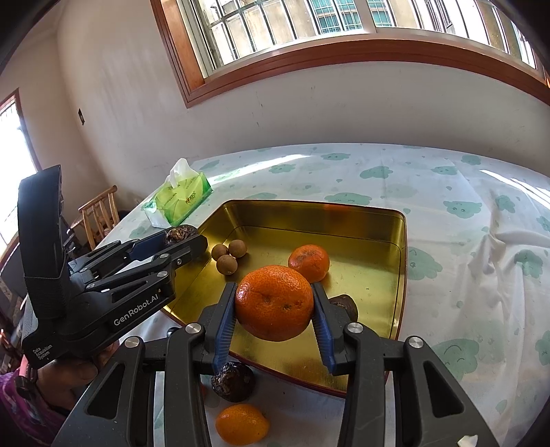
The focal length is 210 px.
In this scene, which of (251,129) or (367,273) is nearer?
(367,273)

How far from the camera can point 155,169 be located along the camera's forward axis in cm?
121.1

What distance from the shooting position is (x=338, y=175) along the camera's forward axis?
14.69 inches

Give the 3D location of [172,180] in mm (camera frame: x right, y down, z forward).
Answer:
(-202, -107, 375)

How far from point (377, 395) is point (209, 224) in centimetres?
26.8

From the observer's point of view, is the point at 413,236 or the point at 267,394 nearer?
the point at 267,394

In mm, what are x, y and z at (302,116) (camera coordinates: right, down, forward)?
(89, -376, 598)

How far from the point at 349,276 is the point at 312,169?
278 mm

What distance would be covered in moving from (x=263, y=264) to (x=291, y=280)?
0.156 m

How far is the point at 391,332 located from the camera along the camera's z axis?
0.149 metres

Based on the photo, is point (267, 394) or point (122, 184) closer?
point (267, 394)

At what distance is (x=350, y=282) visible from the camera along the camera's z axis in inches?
8.03

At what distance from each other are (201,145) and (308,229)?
825mm

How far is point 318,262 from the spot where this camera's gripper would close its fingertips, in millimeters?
82

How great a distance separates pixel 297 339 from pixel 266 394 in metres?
0.059

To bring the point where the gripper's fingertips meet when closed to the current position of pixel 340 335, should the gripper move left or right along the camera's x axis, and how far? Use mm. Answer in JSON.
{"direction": "right", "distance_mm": 24}

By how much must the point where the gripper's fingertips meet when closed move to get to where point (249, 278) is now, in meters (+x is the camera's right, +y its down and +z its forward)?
(-0.014, -0.014, -0.024)

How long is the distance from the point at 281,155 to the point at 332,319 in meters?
0.501

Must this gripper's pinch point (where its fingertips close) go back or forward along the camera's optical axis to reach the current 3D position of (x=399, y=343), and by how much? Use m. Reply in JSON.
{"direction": "back", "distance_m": 0.062}

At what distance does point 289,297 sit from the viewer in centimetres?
9.7

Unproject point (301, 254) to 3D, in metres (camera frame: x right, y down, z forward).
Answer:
(0.027, 0.020, 0.207)

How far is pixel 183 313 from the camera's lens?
0.225 m

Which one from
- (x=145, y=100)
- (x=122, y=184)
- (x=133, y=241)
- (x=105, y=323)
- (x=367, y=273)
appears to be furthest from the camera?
(x=122, y=184)

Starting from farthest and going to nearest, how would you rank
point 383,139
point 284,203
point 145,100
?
point 145,100 > point 383,139 > point 284,203

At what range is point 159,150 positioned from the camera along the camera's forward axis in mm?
1058

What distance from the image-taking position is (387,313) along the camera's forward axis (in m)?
0.164

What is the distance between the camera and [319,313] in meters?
0.089
